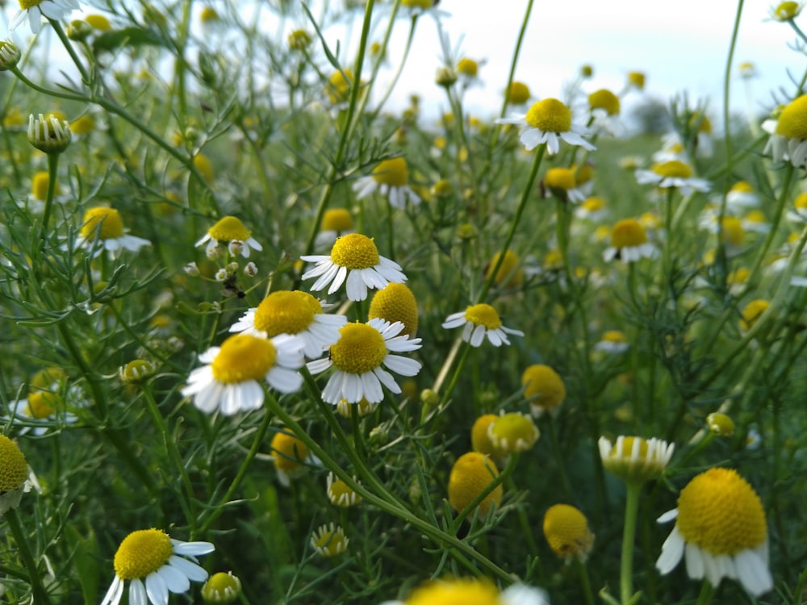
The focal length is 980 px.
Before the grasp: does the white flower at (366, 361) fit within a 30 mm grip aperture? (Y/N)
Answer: Y
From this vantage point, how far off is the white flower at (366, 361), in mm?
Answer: 168 mm
